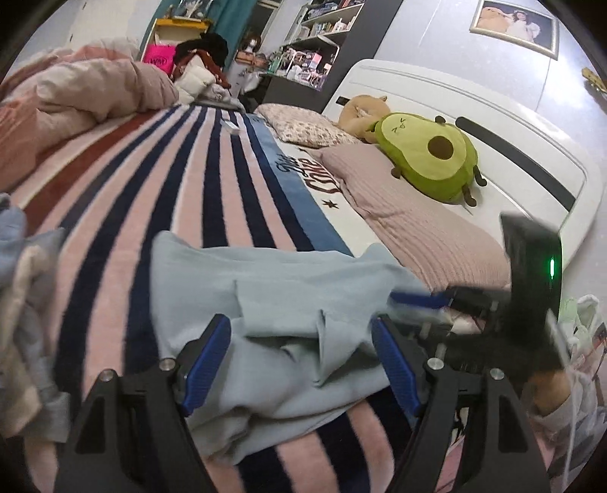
Work out how far the striped bed cover @ (182,182) is from the camera's viewpoint. (in mm)
Answer: 345
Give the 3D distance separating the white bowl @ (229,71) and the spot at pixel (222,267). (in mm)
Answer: Not in view.
